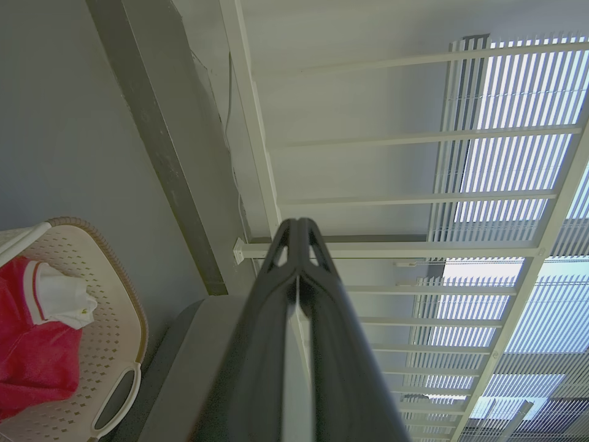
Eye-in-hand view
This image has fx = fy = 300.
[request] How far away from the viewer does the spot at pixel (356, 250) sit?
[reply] 101.8 cm.
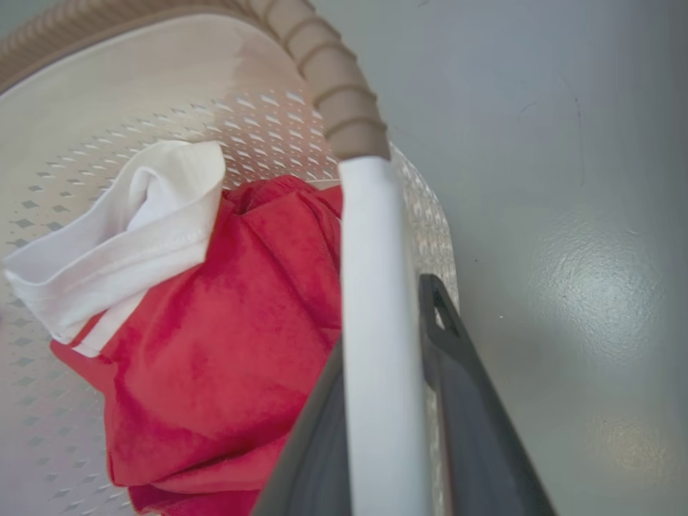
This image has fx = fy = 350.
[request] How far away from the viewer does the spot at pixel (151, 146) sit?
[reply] 17.4 cm.
